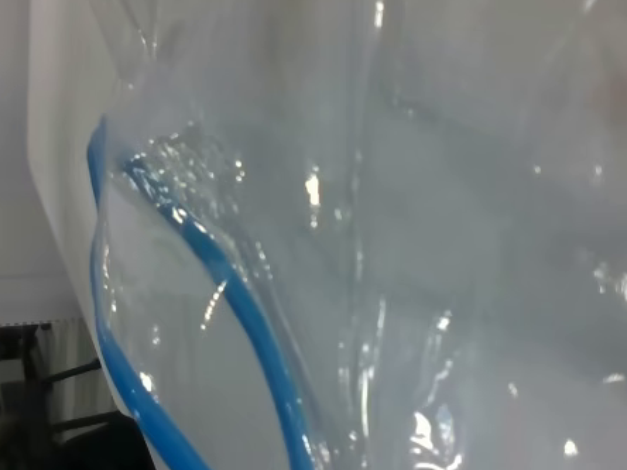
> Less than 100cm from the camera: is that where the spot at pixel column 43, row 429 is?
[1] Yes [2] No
1
